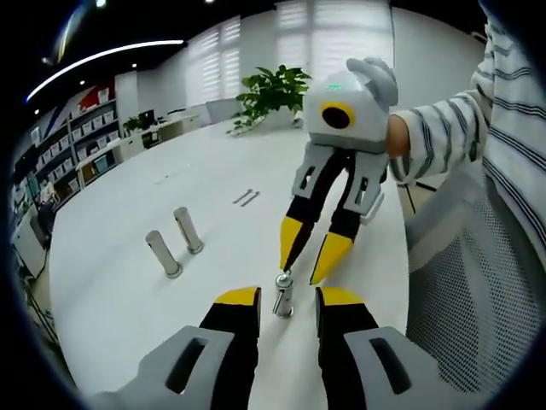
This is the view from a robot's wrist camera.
The estimated depth of the point at [257, 310] from the camera is 9 cm.
Between the point at [415, 293] and the point at [411, 259], the greater distance from the camera belongs to the point at [411, 259].
Along the camera's viewing axis, the point at [231, 183] is 39 cm out.
Between the point at [287, 176] and the point at [357, 239], the more distant from the lens is the point at [287, 176].
As the crow flies, the point at [287, 176] to the point at [281, 278] is 31 cm.
Relative to the camera, the point at [281, 278] sits at a depth of 13 cm.
The straight-line distance between the point at [415, 293] and the point at [357, 239] is 13 cm.
